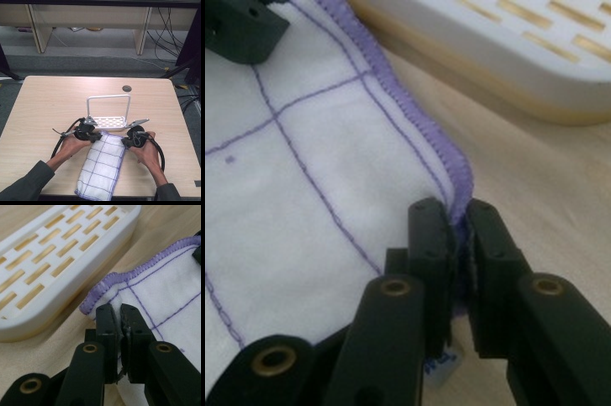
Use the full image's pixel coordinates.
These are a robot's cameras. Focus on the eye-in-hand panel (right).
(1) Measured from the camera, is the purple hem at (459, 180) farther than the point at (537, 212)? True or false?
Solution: False.
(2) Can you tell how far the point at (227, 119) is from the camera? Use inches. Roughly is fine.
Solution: 5 in.
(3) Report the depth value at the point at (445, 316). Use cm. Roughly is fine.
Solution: 8 cm.
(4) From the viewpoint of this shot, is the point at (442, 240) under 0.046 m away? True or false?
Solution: False.
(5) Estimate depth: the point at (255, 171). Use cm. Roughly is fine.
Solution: 12 cm.
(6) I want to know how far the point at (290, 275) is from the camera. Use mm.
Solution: 100 mm.
